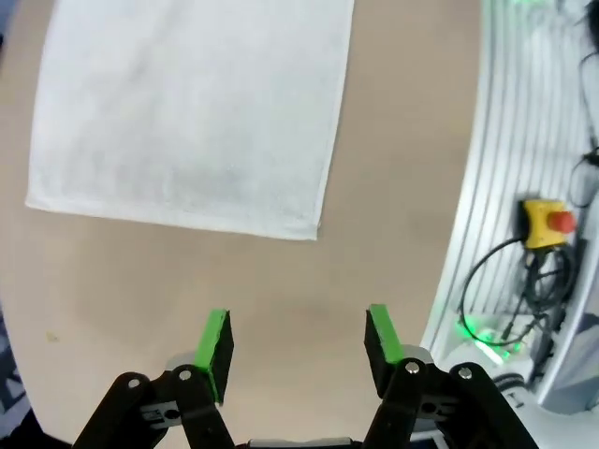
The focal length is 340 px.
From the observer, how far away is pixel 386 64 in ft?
1.042

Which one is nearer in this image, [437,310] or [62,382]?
[62,382]

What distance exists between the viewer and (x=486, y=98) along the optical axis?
46.5cm

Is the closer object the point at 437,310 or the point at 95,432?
the point at 95,432

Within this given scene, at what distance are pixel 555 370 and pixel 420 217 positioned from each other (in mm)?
583

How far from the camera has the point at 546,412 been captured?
0.364 m

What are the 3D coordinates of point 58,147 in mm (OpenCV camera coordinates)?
(-275, -96, 314)

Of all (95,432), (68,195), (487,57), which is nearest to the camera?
(95,432)

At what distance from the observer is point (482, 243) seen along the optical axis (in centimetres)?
52.8

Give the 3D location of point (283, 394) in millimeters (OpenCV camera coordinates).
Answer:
(-19, 215, 412)

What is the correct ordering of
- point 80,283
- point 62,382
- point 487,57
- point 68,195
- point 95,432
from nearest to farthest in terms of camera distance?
point 95,432 < point 68,195 < point 80,283 < point 62,382 < point 487,57

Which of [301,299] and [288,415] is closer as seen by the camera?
[301,299]

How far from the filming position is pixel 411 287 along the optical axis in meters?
0.380

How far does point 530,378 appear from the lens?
0.597 m

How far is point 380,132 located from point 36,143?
0.398 m

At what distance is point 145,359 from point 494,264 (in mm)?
581

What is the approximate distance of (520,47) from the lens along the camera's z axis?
1.452 feet

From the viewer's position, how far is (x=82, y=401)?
16.05 inches

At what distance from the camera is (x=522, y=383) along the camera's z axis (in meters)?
0.440

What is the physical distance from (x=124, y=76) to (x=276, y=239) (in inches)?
9.59

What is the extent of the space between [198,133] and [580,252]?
73.9cm

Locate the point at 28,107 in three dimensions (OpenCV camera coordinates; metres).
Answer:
(-0.327, -0.151, 0.298)

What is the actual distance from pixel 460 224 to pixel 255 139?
37.0cm
